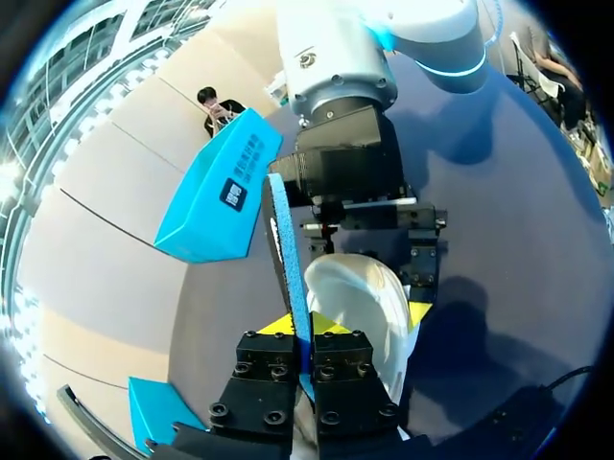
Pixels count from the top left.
Would you say the insole at (287, 249) is behind pixel (156, 242), depth-wise, from the camera's view? True or false?
Answer:
False.
How far would I have to move to get from pixel (313, 160) to the insole at (287, 249) in a straight line in mm?
Answer:
44 mm.
In this image, which is closer: pixel (284, 312) or pixel (313, 160)?
Answer:
Pixel (313, 160).
Given pixel (437, 129) and pixel (199, 115), return the one farther from the camera.
Answer:
Pixel (199, 115).
Which is further off, pixel (231, 338) or pixel (203, 256)?
Answer:
Pixel (203, 256).
